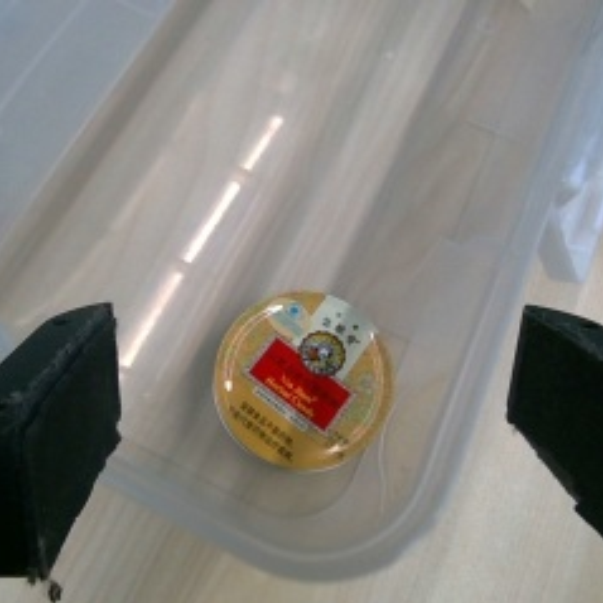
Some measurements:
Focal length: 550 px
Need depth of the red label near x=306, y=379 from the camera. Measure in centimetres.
About 21.2 cm
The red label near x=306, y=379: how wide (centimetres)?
About 1.5 cm
